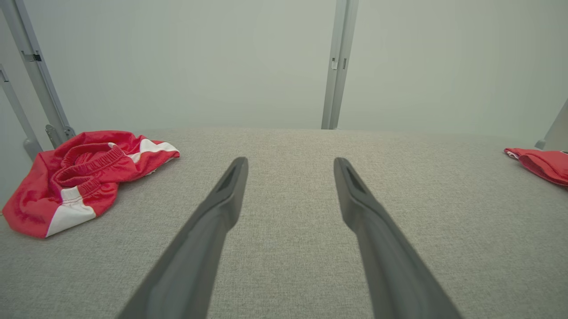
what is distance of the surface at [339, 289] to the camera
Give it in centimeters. 20.0
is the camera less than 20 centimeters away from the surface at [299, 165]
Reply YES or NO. NO
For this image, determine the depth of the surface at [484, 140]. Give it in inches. 20.3
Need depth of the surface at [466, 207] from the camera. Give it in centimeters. 29.1
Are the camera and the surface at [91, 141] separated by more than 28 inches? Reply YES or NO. NO
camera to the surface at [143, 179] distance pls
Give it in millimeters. 322
